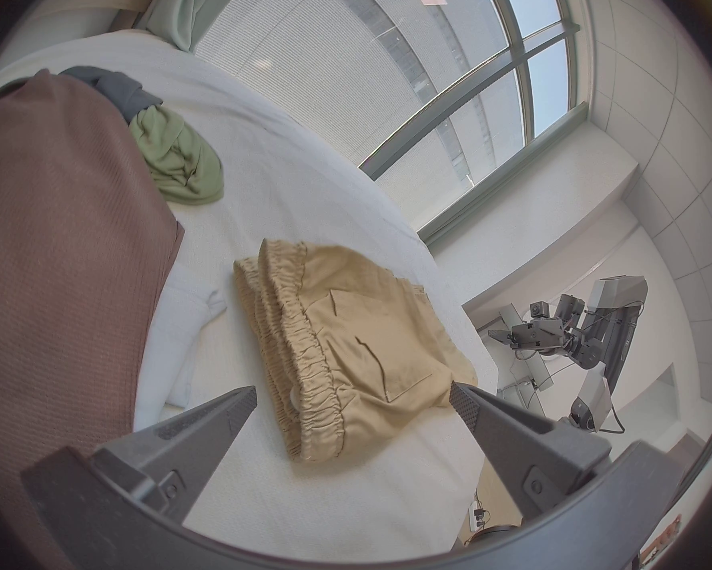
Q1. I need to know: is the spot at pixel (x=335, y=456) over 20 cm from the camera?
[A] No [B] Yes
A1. A

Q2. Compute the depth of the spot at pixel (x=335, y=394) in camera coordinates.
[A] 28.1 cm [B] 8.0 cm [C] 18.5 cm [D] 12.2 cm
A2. D

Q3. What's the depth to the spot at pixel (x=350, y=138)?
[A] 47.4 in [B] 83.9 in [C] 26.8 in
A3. A

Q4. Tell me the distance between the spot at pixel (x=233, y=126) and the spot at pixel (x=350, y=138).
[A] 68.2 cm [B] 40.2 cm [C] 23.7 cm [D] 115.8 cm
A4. D

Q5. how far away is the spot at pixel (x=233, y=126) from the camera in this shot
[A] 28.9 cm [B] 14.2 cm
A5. A

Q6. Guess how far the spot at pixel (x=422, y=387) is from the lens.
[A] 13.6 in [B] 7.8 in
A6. B

